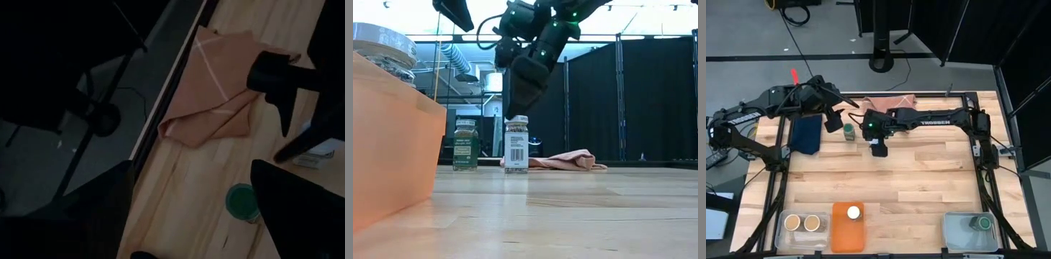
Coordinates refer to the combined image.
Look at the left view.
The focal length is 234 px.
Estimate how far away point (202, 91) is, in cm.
46.9
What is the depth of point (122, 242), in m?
0.447
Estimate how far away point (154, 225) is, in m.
0.435
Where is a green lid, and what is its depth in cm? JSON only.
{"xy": [243, 203], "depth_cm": 29.0}
